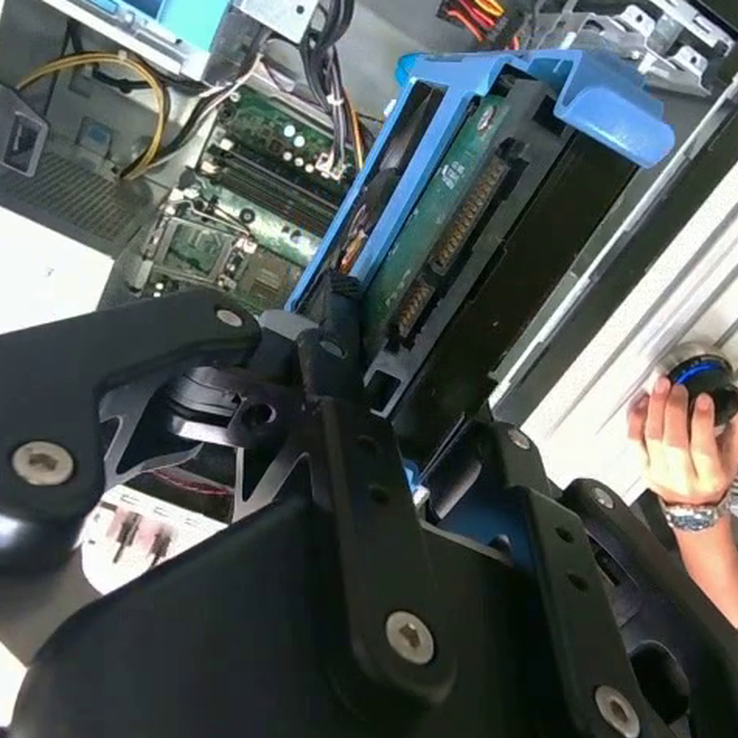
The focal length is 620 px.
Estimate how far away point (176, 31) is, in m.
0.273
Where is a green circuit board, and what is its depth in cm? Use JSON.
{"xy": [451, 205], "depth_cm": 12.3}
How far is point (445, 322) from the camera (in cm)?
12.4
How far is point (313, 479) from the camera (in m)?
0.087
